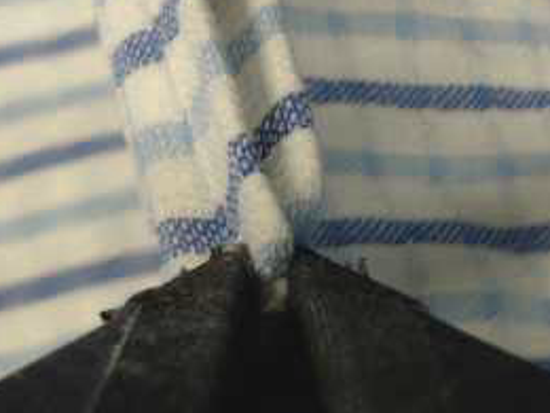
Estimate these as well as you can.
What's the distance to pixel (79,320) from the camera position? I need it in centimeters. Answer in JSON.
Answer:
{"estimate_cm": 26.9}
the camera and pixel (104,299) less than 20 cm apart? Answer in JSON.
Answer:
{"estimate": false}
Please report the distance between the lens and pixel (45,1). I need it in centimeters. Answer in JSON.
Answer:
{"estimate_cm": 28.7}
Distance of pixel (45,270) from the lens? I need it in centimeters. Answer in JSON.
Answer:
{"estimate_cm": 27.2}
What is the distance between the camera and pixel (79,56)? I need it in centimeters. Answer in JSON.
Answer:
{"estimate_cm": 28.3}
